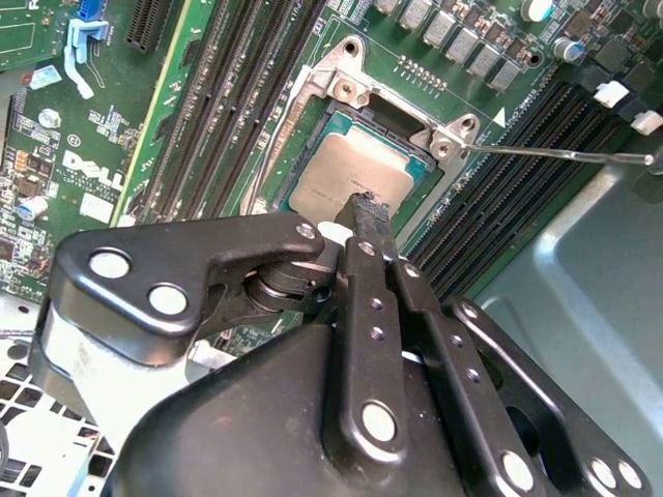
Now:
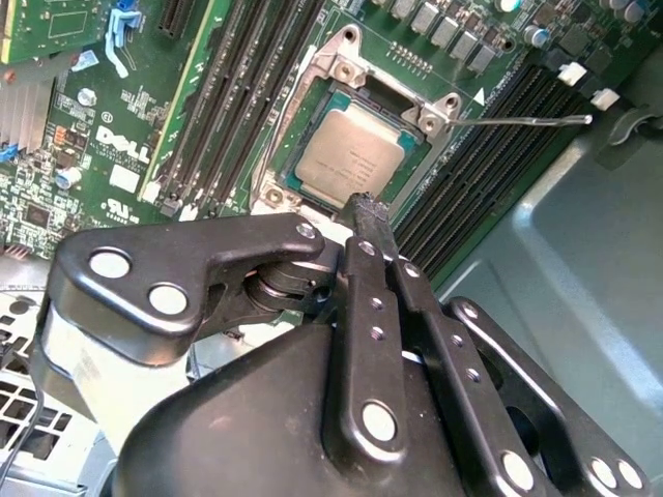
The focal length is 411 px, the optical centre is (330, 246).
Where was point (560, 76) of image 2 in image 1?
[597, 96]
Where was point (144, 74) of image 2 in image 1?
[114, 92]
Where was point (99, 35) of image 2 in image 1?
[56, 50]
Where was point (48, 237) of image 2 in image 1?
[13, 271]
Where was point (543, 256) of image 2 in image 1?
[572, 300]
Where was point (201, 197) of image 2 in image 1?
hidden
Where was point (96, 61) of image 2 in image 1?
[59, 78]
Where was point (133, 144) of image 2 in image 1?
[104, 170]
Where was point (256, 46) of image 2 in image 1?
[242, 60]
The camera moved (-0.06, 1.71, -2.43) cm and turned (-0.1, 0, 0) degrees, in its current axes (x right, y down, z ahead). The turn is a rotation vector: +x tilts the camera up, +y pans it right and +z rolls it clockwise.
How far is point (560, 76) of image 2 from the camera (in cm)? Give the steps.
Match in image 1: (597, 96)
Lens distortion: small
Without the rotation = (597, 96) rotated by (0.1, 0, 0) degrees = (597, 95)
Parallax in x = 597 - 560 = 37 px
Pixels from centre = 597 - 330 = 267 px
Depth = (focal length * move right - pixels from centre * move ahead) / parallax = (411 * (-0.06) - 267 * (-2.43)) / 37 = (-24.66 - (-648.81)) / 37 = 624.15 / 37 = 16.9 cm
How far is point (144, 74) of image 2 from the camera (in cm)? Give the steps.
Match in image 1: (114, 92)
Lens distortion: small
Without the rotation = (114, 92) rotated by (0.1, 0, 0) degrees = (114, 91)
Parallax in x = 114 - 144 = -30 px
Pixels from centre = 114 - 330 = -216 px
Depth = (focal length * move right - pixels from centre * move ahead) / parallax = (411 * (-0.06) - (-216) * (-2.43)) / (-30) = (-24.66 - 524.88) / (-30) = -549.54 / (-30) = 18.3 cm
